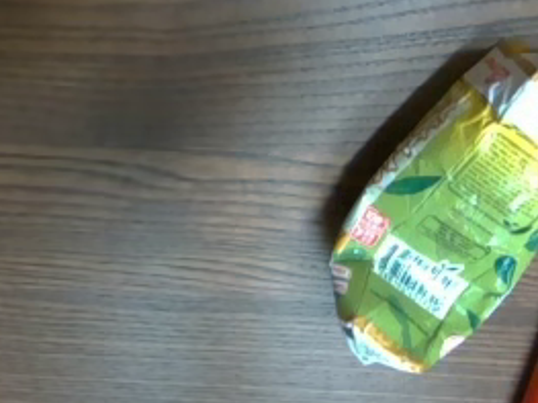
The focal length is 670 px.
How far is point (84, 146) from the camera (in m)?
0.287
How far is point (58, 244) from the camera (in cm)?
30.2
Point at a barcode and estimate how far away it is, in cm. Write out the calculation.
Pixel: (428, 281)
Opposite edges: (384, 247), (456, 297)
Size in the image = sqrt((456 - 384)^2 + (297 - 247)^2) = 88 px
Physical size ≈ 3.5 cm
Depth = focal length * physical size / size in the image = 670 * 3.5 / 88 = 26.6 cm
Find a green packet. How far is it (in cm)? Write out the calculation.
Pixel: (473, 187)
Opposite edges: (395, 151), (533, 255)
Size in the image = sqrt((533 - 395)^2 + (255 - 151)^2) = 173 px
Physical size ≈ 6.5 cm
Depth = focal length * physical size / size in the image = 670 * 6.5 / 173 = 25.2 cm
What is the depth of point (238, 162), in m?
0.290
